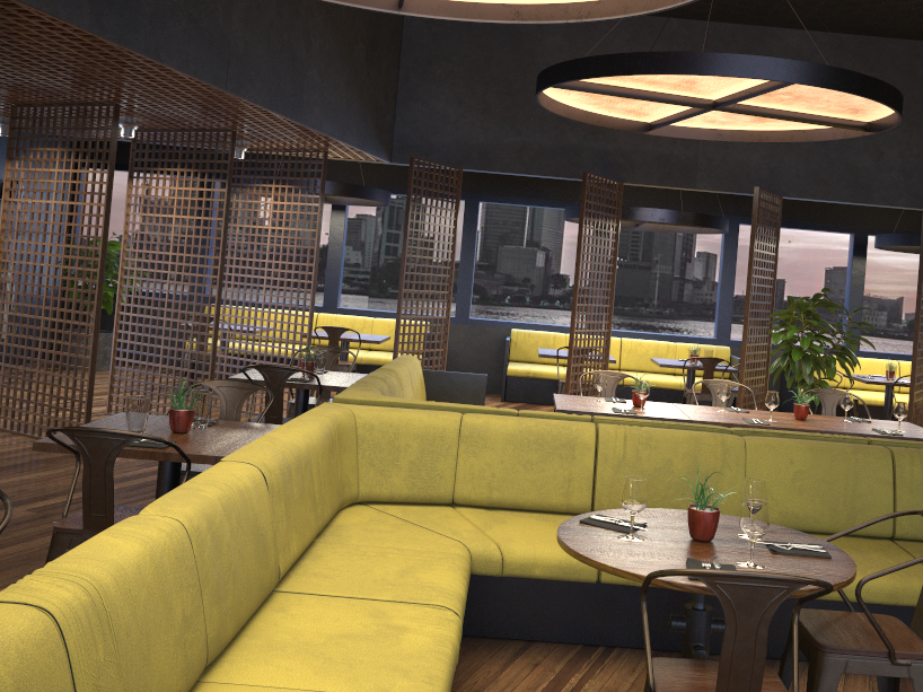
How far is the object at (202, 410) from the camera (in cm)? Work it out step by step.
Opposite edges: (204, 385), (202, 429)
Physical size ≈ 21.2 cm
Apparent size = √((204 − 202)² + (429 − 385)²) = 44 px
Focal length ≈ 1000 px
Distance from the camera = focal length × physical size ÷ apparent size = 1000 × 21.2 ÷ 44 = 481.8 cm
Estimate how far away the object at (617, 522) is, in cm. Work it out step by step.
Opposite edges: (582, 518), (643, 529)
Physical size ≈ 22.1 cm
Apparent size = √((643 − 582)² + (529 − 518)²) = 62 px
Distance from the camera = focal length × physical size ÷ apparent size = 1000 × 22.1 ÷ 62 = 356.5 cm
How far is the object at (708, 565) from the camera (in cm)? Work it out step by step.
Opposite edges: (685, 562), (737, 567)
Physical size ≈ 15.9 cm
Apparent size = √((737 − 685)² + (567 − 562)²) = 52 px
Distance from the camera = focal length × physical size ÷ apparent size = 1000 × 15.9 ÷ 52 = 305.8 cm
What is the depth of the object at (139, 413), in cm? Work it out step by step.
Opposite edges: (139, 395), (139, 432)
Physical size ≈ 16.9 cm
Apparent size = 432 − 395 = 37 px
Distance from the camera = focal length × physical size ÷ apparent size = 1000 × 16.9 ÷ 37 = 456.8 cm
